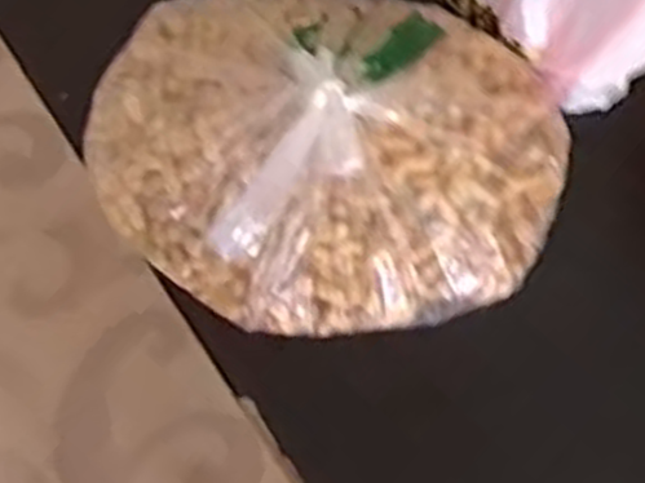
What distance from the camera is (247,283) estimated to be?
2.574ft

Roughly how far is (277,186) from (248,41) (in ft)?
0.531

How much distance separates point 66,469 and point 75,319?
0.216 m

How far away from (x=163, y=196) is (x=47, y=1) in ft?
1.128

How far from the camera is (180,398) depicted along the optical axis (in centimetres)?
147.4

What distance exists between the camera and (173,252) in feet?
2.572

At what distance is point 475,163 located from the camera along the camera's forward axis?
2.600 feet

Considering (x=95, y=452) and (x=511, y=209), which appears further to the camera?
(x=95, y=452)

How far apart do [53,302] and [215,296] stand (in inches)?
31.81

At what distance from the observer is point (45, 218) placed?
157.1 cm

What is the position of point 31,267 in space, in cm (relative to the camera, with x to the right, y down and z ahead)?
(-44.4, 4.0, 154.4)

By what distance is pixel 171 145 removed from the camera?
0.787 meters

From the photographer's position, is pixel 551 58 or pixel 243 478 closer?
pixel 551 58

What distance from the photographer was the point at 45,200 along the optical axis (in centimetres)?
157.3

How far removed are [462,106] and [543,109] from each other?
0.068m

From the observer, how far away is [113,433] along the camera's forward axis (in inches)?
57.73

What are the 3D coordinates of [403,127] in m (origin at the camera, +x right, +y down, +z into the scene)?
(0.062, -0.088, 0.778)

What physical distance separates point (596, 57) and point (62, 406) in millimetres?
979

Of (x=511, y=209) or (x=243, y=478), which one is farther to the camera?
(x=243, y=478)

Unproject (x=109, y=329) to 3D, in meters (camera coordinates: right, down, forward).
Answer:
(-0.316, 0.131, 1.511)

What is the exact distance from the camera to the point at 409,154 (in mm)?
777
